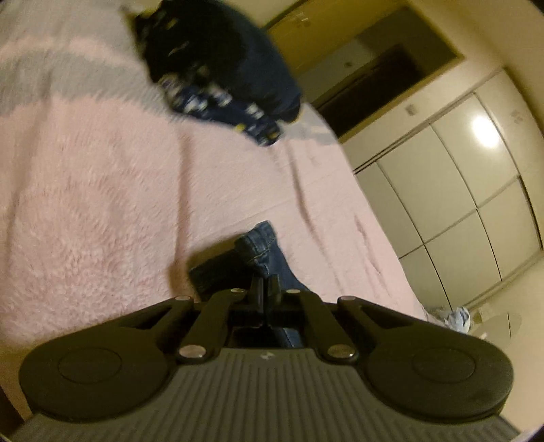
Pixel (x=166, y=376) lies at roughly 1.9 in from the camera.
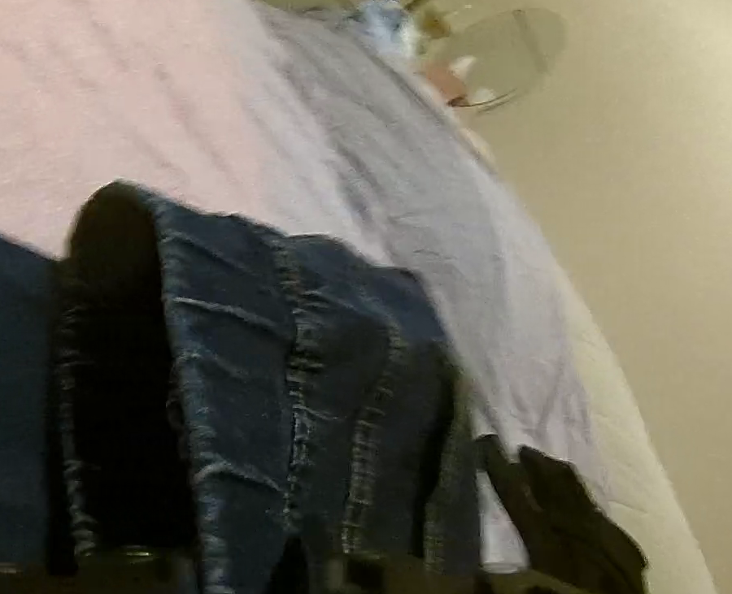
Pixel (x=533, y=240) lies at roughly 49.3 in from the camera.
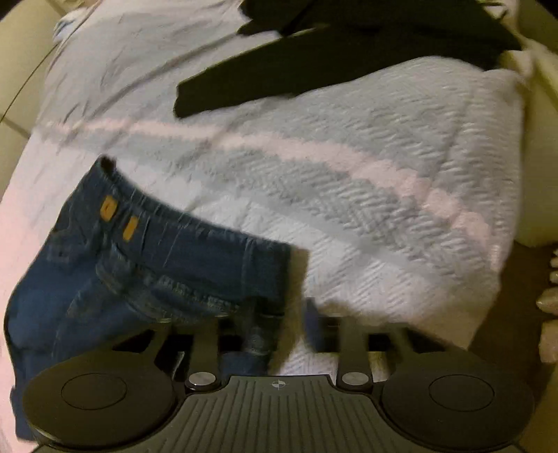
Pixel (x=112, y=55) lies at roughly 18.0 in from the camera.
